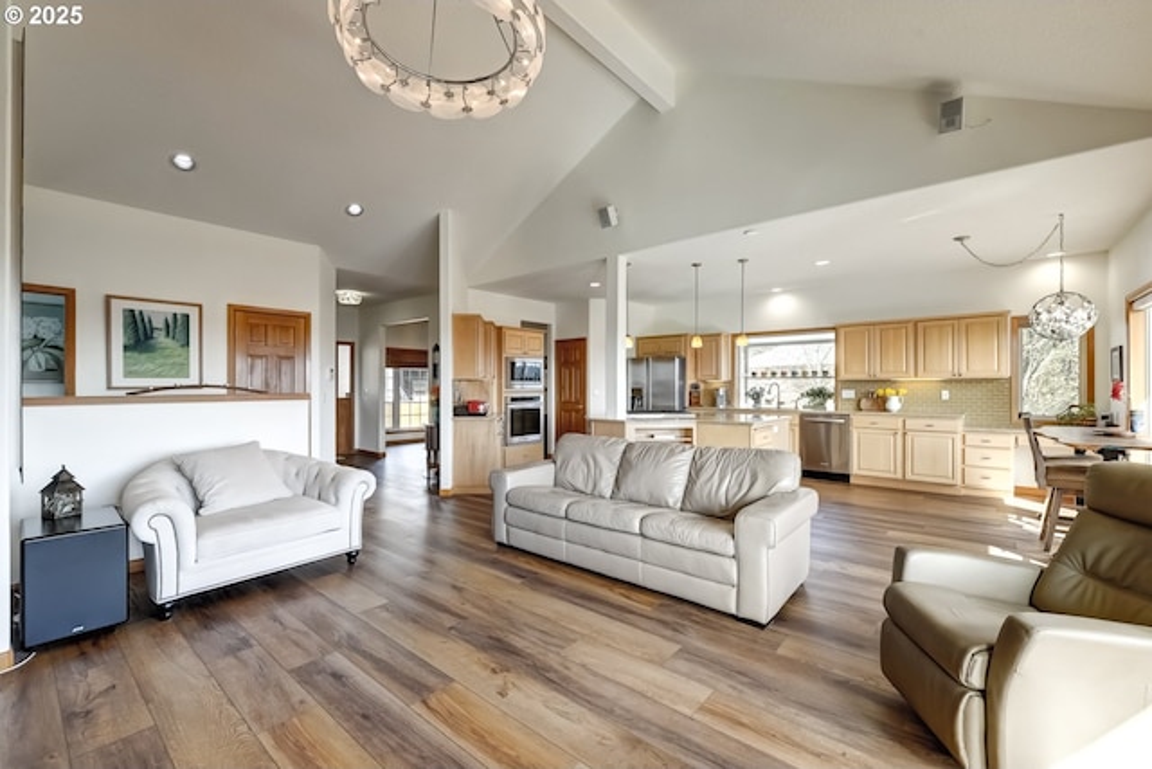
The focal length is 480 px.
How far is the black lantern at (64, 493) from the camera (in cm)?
254.9
